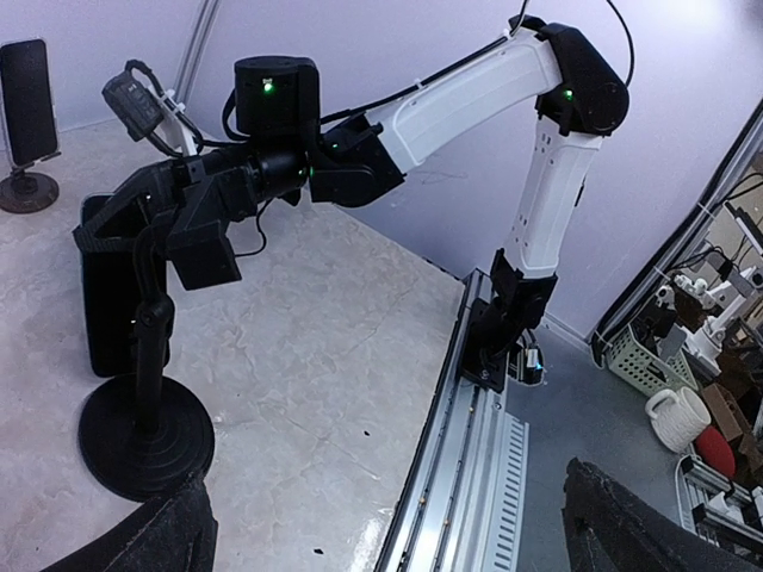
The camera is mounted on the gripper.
how far left or right do the fingers have to go to be in line with the phone near (110, 283)
Measure in cm. Round it. Digits only. Use signs: + is left.
21
Relative to the gripper, is the stand near (147, 434) on the left?
Yes
Along the gripper's axis, how far is the phone near (110, 283) ahead of the jaws (cm)? Round it. Digits only.
19
